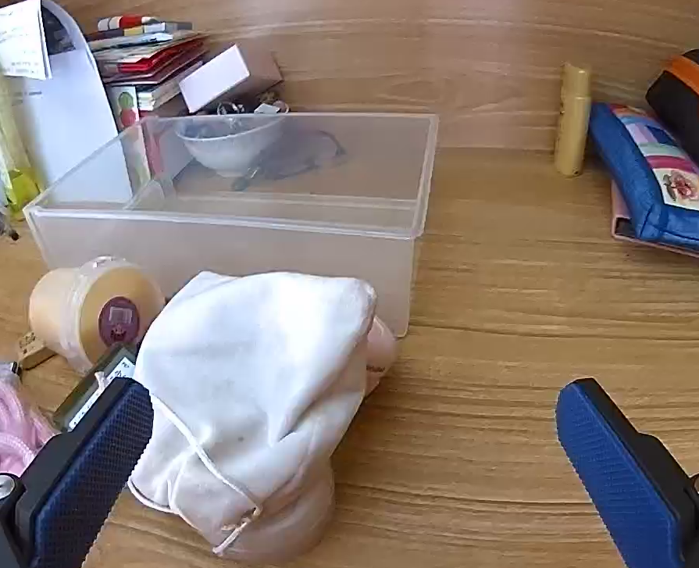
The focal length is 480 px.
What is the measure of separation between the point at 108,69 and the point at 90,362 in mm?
268

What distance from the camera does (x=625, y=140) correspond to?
31.6 centimetres

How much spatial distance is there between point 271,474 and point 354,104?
1.282 feet

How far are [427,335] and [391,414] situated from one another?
58 mm

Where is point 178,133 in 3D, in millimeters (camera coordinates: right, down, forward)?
(-151, -130, 391)

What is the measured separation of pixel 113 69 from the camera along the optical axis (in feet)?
1.14

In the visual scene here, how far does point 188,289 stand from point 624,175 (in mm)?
292

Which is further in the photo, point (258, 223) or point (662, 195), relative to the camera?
point (662, 195)

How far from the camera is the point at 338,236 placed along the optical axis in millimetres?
231

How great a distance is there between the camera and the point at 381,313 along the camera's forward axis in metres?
0.26

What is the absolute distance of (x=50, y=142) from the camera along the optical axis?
408mm

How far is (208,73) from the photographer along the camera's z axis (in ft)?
1.28

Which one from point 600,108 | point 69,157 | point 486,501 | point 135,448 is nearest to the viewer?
point 135,448

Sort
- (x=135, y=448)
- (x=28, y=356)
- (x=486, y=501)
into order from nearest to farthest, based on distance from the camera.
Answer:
(x=135, y=448) < (x=486, y=501) < (x=28, y=356)

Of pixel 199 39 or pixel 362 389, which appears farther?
pixel 199 39

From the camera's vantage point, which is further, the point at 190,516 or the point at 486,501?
the point at 486,501

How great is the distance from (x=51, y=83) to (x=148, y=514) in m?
0.39

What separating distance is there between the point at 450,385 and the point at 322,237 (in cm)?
9.9

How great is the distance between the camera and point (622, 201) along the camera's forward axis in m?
0.32

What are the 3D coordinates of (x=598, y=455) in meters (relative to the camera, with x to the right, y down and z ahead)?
(0.051, 0.036, 0.086)

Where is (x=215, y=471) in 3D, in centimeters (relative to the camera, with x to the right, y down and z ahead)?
(-4.3, 6.1, 14.4)

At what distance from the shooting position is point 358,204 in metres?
0.39

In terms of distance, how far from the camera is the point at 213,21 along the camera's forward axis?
42.6 cm
